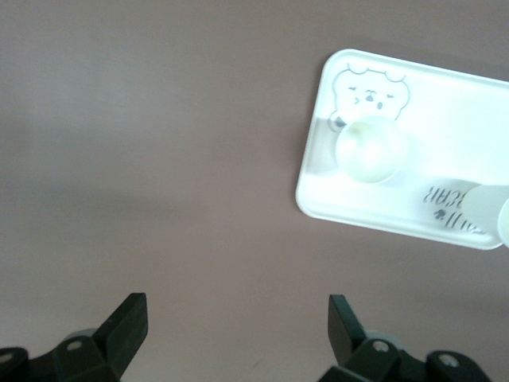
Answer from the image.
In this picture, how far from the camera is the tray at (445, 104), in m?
~0.40 metres
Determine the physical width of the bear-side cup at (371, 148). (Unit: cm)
~9 centimetres
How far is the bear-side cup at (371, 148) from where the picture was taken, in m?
~0.41 metres
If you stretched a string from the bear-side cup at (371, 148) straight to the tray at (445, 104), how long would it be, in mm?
~112 millimetres
